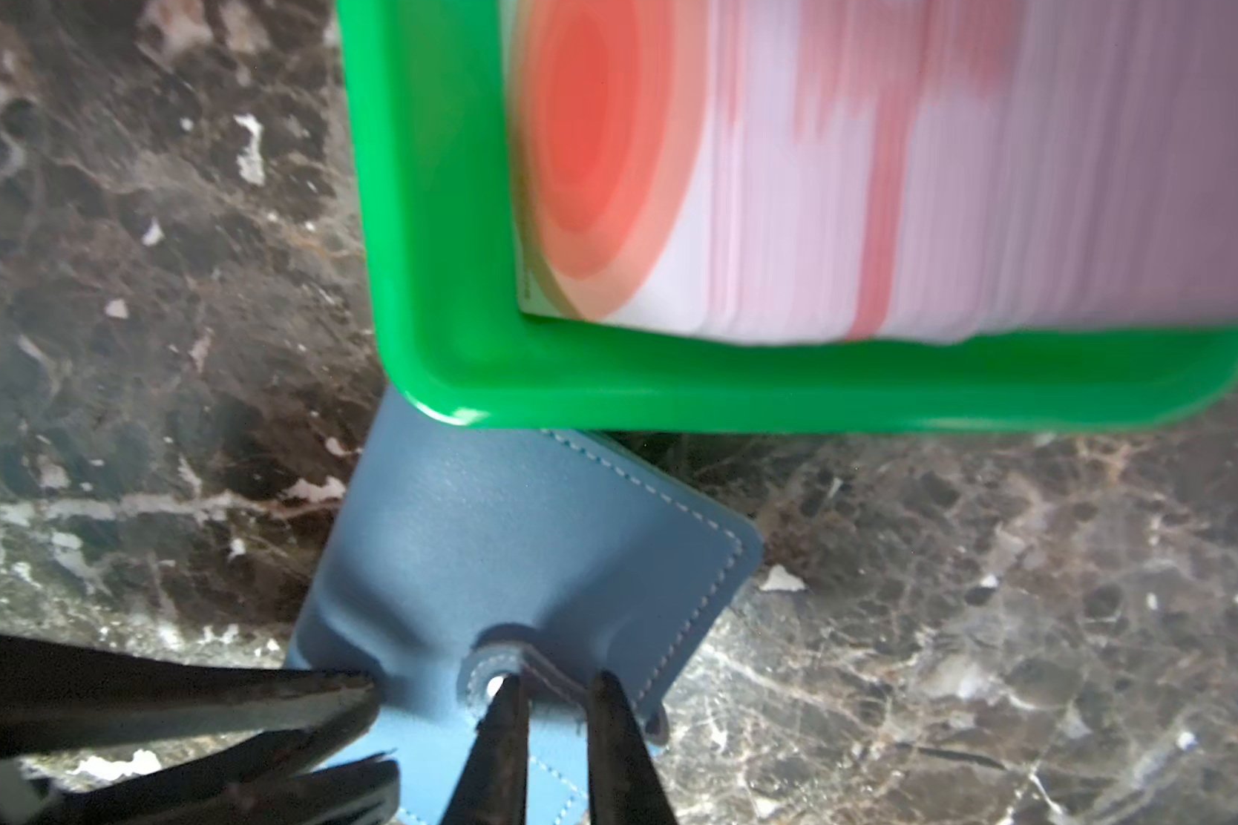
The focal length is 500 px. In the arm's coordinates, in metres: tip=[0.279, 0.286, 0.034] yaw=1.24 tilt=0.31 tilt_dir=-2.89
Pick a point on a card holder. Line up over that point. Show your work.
Card holder: at (518, 539)
Where the gripper would land: (556, 691)
Error right in the image ~ -0.008 m
Error up in the image ~ 0.028 m
Image right, in the arm's axes = (cos(yaw), sin(yaw)) = (cos(1.24), sin(1.24)) = (0.325, 0.946)
Image up, in the arm's axes = (-sin(yaw), cos(yaw)) = (-0.946, 0.325)
Move = error right * image right + error up * image up = -0.008 * (0.325, 0.946) + 0.028 * (-0.946, 0.325) = (-0.029, 0.002) m
New position = tip + move = (0.279, 0.286) + (-0.029, 0.002) = (0.250, 0.288) m
Distance to move = sqrt((-0.029)**2 + 0.002**2) = 0.029 m
Already lined up (within 0.02 m)? 0.029 >= 0.02, so no
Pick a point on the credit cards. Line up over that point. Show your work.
Credit cards: at (850, 146)
Where the gripper would land: (556, 691)
Error right in the image ~ 0.032 m
Error up in the image ~ 0.083 m
Image right, in the arm's axes = (cos(yaw), sin(yaw)) = (cos(1.24), sin(1.24)) = (0.325, 0.946)
Image up, in the arm's axes = (-sin(yaw), cos(yaw)) = (-0.946, 0.325)
Move = error right * image right + error up * image up = 0.032 * (0.325, 0.946) + 0.083 * (-0.946, 0.325) = (-0.068, 0.057) m
New position = tip + move = (0.279, 0.286) + (-0.068, 0.057) = (0.211, 0.343) m
Distance to move = sqrt((-0.068)**2 + 0.057**2) = 0.089 m
Already lined up (within 0.02 m)? 0.089 >= 0.02, so no
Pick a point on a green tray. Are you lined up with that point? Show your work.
Green tray: at (433, 186)
Where the gripper would land: (556, 691)
Error right in the image ~ -0.016 m
Error up in the image ~ 0.082 m
Image right, in the arm's axes = (cos(yaw), sin(yaw)) = (cos(1.24), sin(1.24)) = (0.325, 0.946)
Image up, in the arm's axes = (-sin(yaw), cos(yaw)) = (-0.946, 0.325)
Move = error right * image right + error up * image up = -0.016 * (0.325, 0.946) + 0.082 * (-0.946, 0.325) = (-0.083, 0.012) m
New position = tip + move = (0.279, 0.286) + (-0.083, 0.012) = (0.196, 0.298) m
Distance to move = sqrt((-0.083)**2 + 0.012**2) = 0.084 m
Lined up (within 0.02 m)? 0.084 >= 0.02, so no
